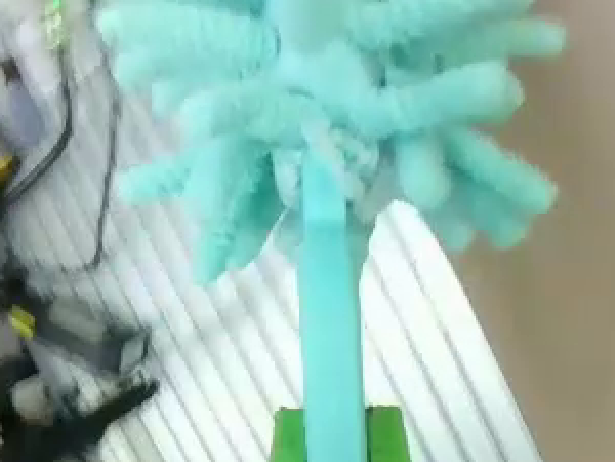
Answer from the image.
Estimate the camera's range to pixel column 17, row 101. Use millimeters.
702 mm.

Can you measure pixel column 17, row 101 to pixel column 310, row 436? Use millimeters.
681 mm.

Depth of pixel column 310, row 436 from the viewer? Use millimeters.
108 mm.

